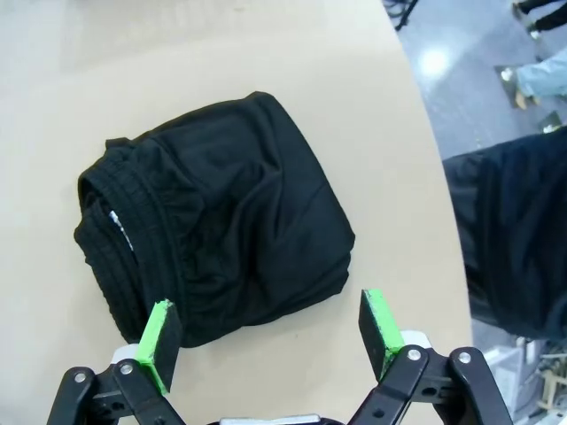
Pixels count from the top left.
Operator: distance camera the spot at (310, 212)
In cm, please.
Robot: It's 25.2cm away.
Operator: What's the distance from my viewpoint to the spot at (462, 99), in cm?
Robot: Roughly 140.5cm from the viewpoint.
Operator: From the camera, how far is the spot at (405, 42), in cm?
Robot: The spot at (405, 42) sits about 138.0cm away.
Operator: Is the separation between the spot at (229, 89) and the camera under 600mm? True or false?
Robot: true
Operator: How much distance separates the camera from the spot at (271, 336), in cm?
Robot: The camera is 28.6cm from the spot at (271, 336).
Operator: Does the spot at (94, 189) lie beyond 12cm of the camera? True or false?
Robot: true
